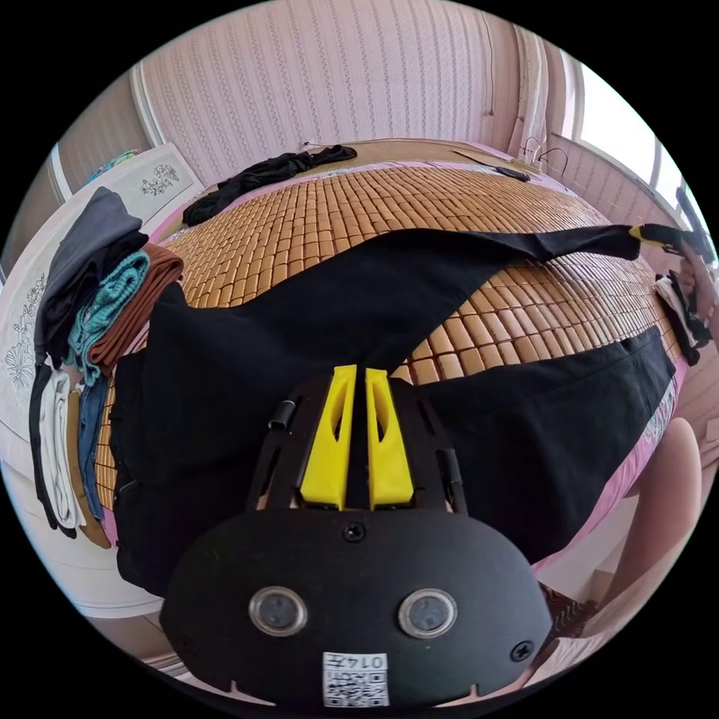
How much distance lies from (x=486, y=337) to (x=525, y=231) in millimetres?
392

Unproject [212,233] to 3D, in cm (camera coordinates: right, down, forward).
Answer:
(-48.8, -43.5, 50.2)

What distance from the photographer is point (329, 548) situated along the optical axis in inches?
1.66

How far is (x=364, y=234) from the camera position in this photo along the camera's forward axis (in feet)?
1.166

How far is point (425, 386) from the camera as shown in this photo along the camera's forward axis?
200 mm

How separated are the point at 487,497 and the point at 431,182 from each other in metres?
0.772

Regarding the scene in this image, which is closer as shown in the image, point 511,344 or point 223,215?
point 511,344

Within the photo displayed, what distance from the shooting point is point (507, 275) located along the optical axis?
0.282 meters

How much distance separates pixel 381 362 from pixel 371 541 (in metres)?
0.188

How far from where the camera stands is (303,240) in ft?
1.204

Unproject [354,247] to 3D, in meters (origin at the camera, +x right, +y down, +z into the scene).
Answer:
(-0.011, -0.199, 0.320)

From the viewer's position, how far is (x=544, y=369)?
7.59 inches

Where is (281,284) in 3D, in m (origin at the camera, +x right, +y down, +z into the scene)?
(-0.125, -0.128, 0.301)

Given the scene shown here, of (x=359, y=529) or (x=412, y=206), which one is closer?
(x=359, y=529)

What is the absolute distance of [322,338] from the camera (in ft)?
0.796

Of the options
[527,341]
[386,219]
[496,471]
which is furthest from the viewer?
[386,219]

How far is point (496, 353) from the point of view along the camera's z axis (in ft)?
0.716

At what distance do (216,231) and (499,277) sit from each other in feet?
2.613

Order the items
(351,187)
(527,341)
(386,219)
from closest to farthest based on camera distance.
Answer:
(527,341) < (386,219) < (351,187)

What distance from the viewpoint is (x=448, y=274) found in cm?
27.6

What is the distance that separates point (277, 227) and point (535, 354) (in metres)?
0.558

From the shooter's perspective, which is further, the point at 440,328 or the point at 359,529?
the point at 440,328

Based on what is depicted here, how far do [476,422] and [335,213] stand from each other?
502 mm
